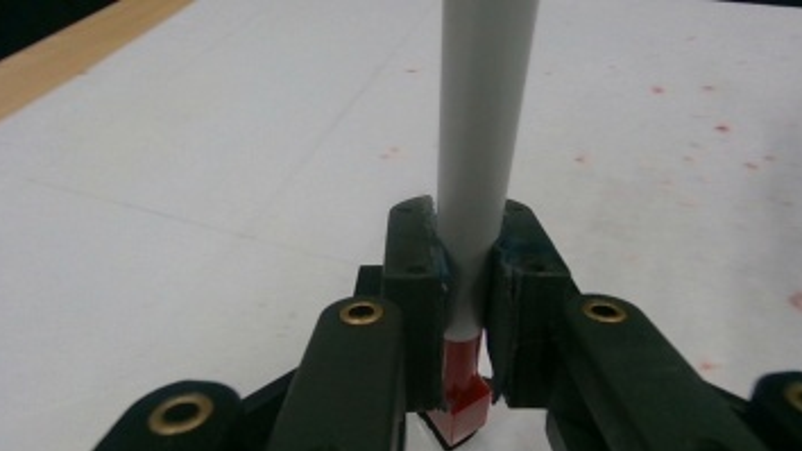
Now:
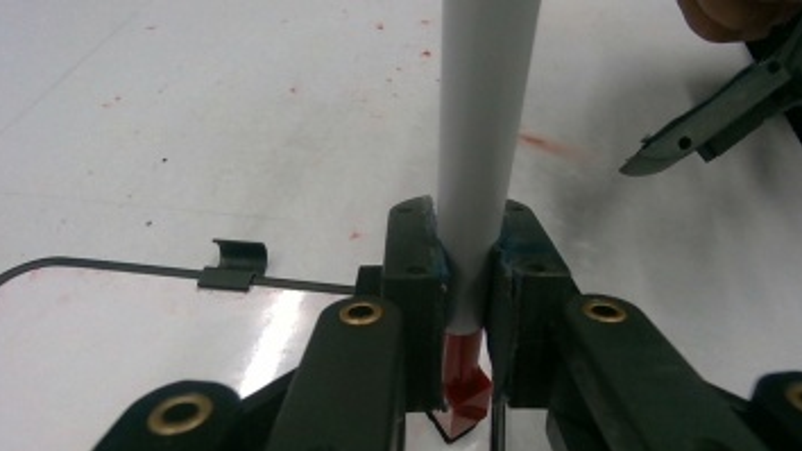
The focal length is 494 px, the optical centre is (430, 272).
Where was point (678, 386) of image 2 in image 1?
on the gripper
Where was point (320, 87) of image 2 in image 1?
[608, 158]
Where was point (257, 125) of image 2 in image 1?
[550, 200]
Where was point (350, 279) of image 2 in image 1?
hidden
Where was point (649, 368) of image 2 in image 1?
on the gripper
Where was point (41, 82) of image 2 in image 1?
[315, 124]
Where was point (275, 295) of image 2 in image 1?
hidden
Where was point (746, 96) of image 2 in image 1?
moved
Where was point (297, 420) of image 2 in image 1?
on the gripper
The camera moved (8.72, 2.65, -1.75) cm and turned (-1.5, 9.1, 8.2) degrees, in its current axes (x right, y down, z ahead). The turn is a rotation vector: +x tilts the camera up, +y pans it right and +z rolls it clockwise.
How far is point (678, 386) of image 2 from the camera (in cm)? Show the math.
In image 1: it moves with the camera, so can't triangulate
Depth by eye ≈ 6.0 cm
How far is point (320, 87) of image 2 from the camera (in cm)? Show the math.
In image 1: (608, 158)
Lens distortion: small
Without the rotation = (608, 158) rotated by (1.5, -9.1, -8.2) degrees = (507, 131)
Shift in x = 507 - 320 = 187 px
Pixels from centre = 507 - 430 = 77 px
Depth = (focal length · move right - pixels from centre · move ahead) / shift = (494 · 8.72 - 77 · (-1.75)) / 187 = (4307.68 - (-134.75)) / 187 = 4442.43 / 187 = 23.8 cm
